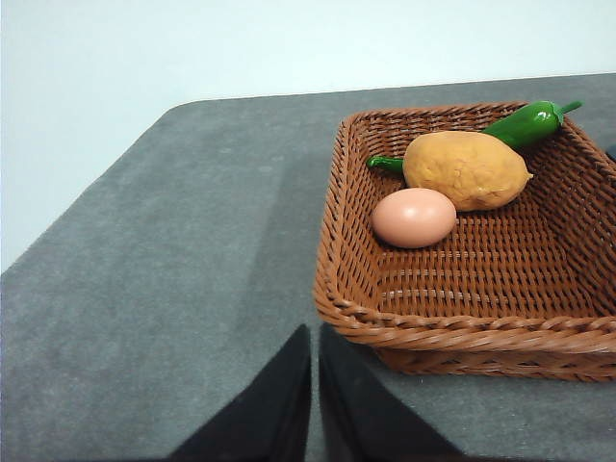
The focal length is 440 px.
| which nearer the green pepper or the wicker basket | The wicker basket |
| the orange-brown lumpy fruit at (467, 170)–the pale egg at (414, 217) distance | 2 inches |
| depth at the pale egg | 12 inches |
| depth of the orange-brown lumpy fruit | 13 inches |
